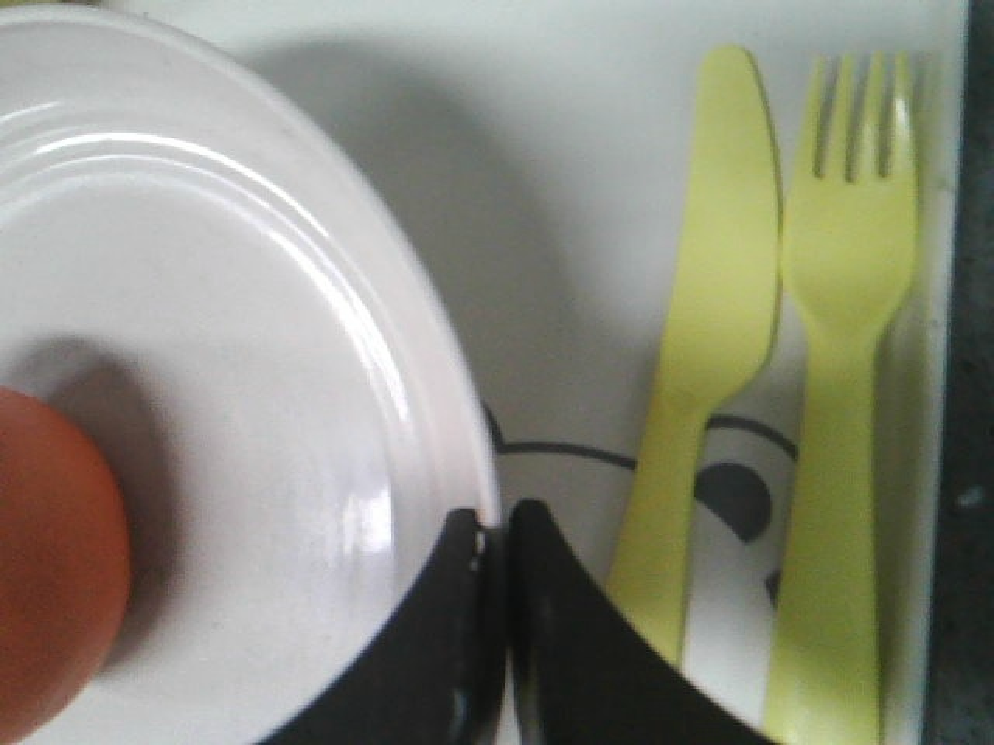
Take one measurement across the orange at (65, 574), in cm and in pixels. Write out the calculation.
Real span ≈ 5.6 cm
Opposite edges: (65, 418), (65, 705)
Apparent span = 705 - 418 = 287 px
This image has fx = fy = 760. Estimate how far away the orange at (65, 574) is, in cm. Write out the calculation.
Distance = focal length × real span / apparent span = 760 × 5.6 / 287 = 14.8 cm
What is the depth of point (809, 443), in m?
0.159
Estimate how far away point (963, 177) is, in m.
0.165
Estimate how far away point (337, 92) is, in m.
0.207
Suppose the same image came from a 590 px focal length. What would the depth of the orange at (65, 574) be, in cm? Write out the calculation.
Distance = focal length × real span / apparent span = 590 × 5.6 / 287 = 11.5 cm
